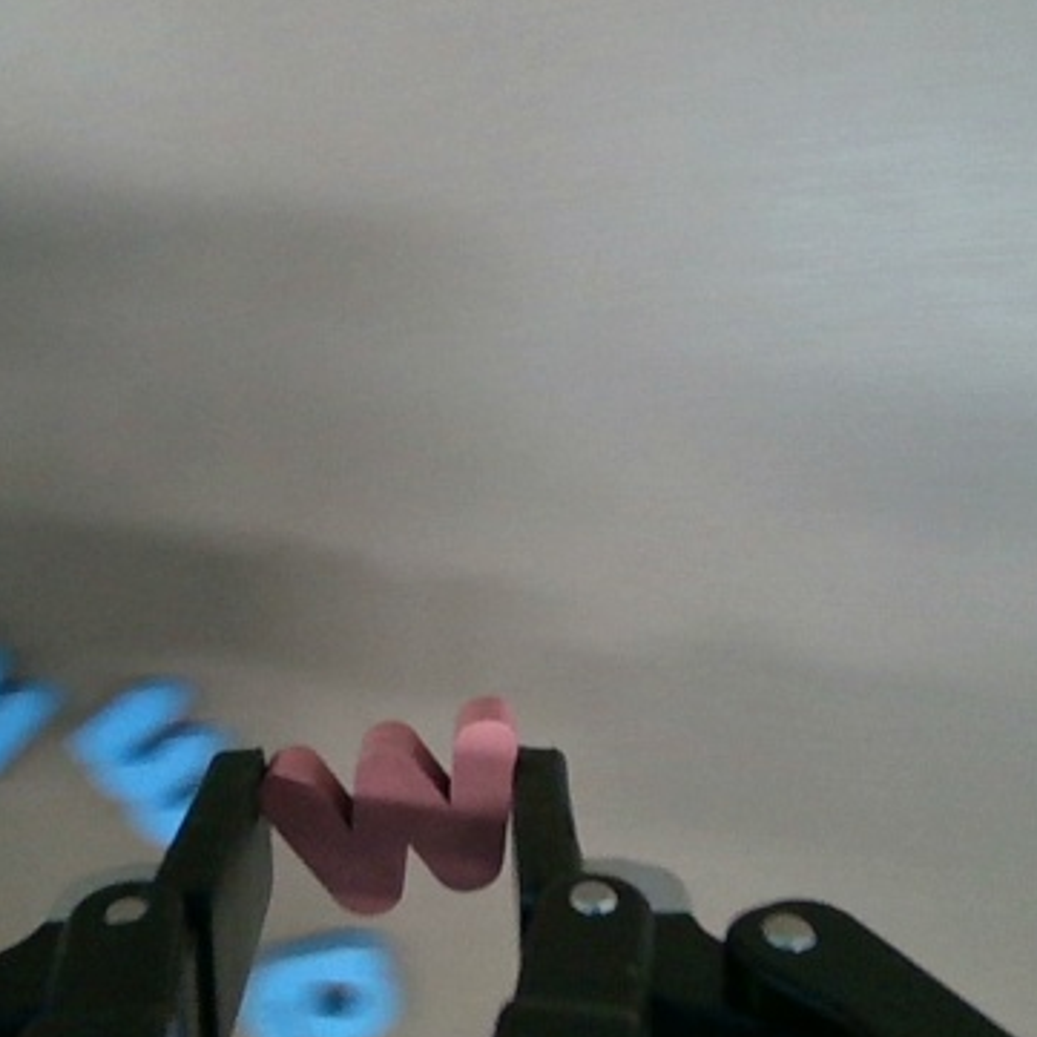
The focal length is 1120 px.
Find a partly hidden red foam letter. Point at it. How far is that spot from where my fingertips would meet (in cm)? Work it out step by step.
Where the fingertips would meet: at (387, 802), depth ≈ 16.4 cm
Partly hidden red foam letter: at (354, 840), depth ≈ 15.6 cm
Ahead = object depth - fingertip depth = 15.6 - 16.4 = -0.8 cm
Right of the fingertips ≈ -0.4 cm
Down from the fingertips ≈ 0.2 cm
Straight-line distance = √(ahead² + right² + down²) = √((-0.8)² + (-0.4)² + 0.2²) = 0.9 cm
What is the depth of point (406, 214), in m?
0.237
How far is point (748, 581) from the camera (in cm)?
24.4
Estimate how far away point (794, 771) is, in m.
0.250
